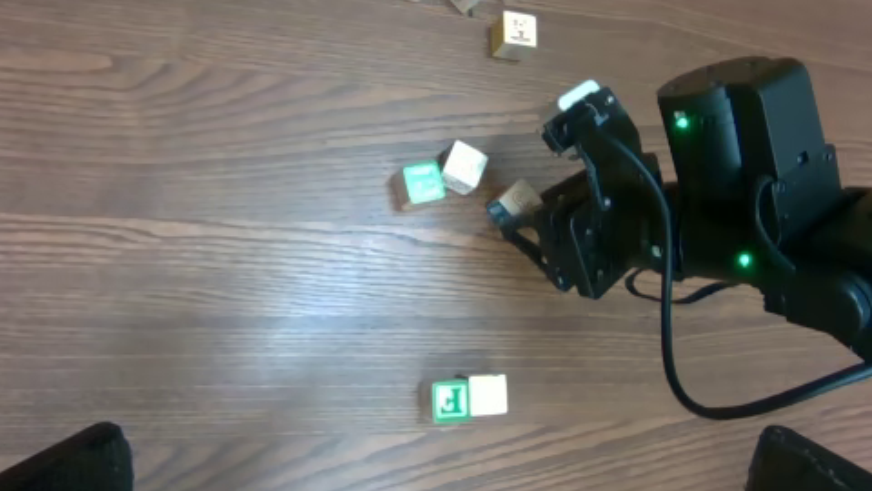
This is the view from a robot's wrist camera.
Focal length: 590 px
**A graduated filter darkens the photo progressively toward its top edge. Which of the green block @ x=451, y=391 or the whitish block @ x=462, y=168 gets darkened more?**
The whitish block

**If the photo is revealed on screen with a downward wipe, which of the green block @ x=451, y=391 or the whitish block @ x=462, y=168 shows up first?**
The whitish block

